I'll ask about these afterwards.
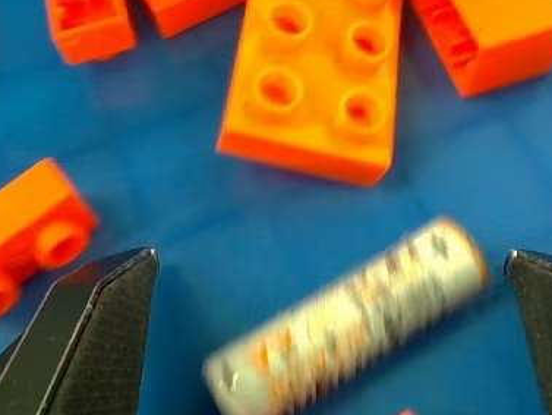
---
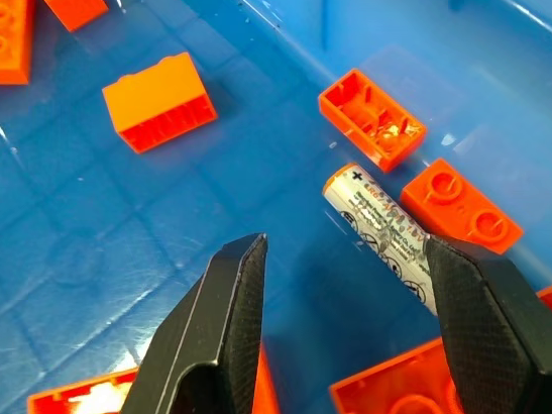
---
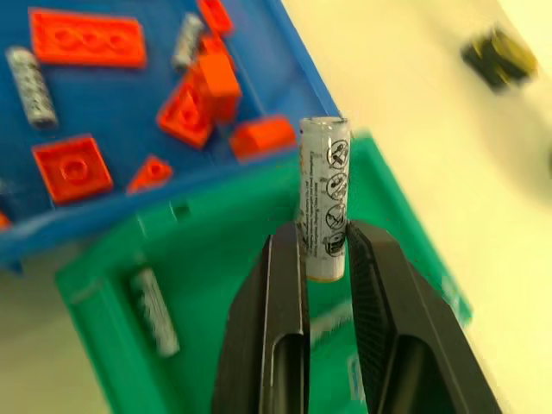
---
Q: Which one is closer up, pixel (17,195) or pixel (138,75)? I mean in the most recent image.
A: pixel (17,195)
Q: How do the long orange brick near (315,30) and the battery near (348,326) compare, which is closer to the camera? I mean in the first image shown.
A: the battery
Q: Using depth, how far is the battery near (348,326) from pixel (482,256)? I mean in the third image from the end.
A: 1.3 in
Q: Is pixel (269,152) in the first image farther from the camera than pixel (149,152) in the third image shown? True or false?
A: false
